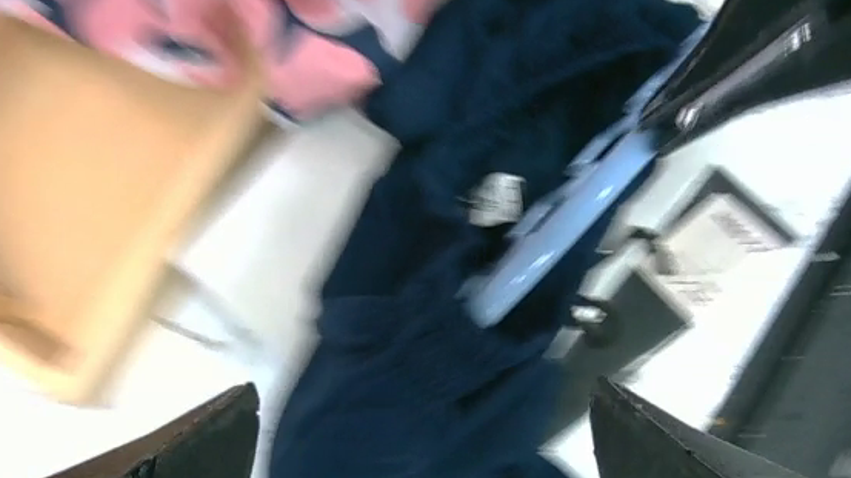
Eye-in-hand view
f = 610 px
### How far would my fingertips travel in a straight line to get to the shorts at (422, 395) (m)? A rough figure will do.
~0.06 m.

